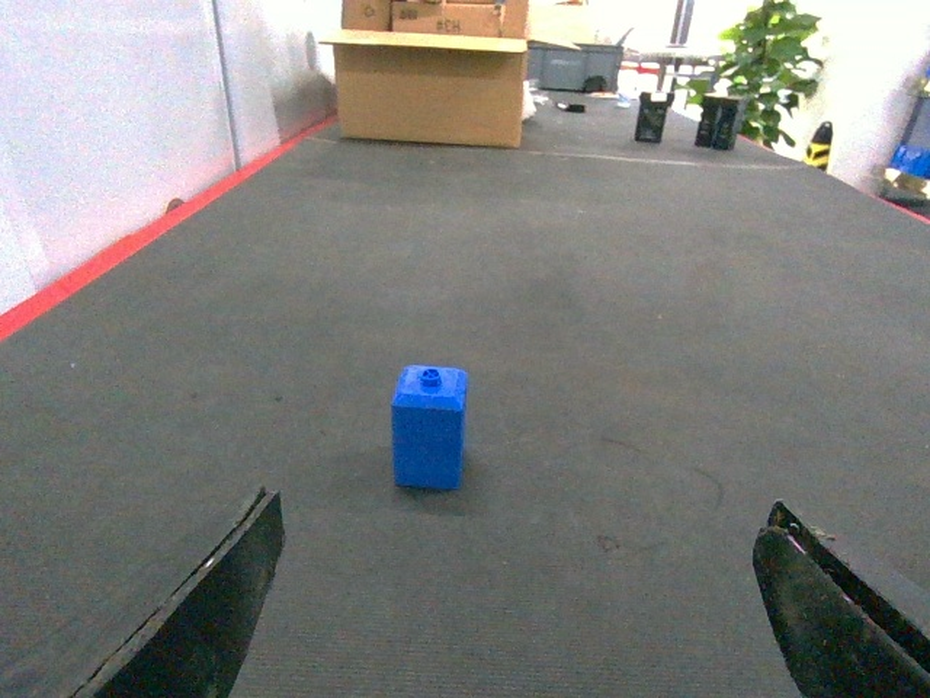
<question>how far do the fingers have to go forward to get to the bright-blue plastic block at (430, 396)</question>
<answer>roughly 9.1 inches</answer>
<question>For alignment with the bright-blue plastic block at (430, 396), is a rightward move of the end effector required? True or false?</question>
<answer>false</answer>
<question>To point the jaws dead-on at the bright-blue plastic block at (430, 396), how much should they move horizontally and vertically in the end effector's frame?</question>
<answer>1.4 inches left, 5.3 inches down</answer>
